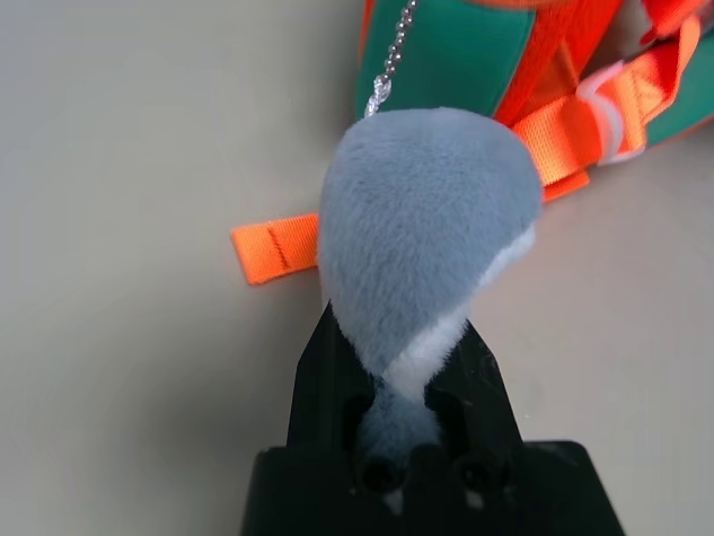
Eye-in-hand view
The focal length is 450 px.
In camera coordinates, the point at [396, 415] has a depth of 8.1 cm.
From the lens, the point at [368, 477] is about 6.6 cm away.
The range from the camera to the point at [412, 152] is 9.9 cm.
Between the point at [412, 152] and the point at [368, 477], the distance is 6.7 cm.
A straight line from the point at [250, 239] to the point at [501, 245] would be 10.2 cm long.
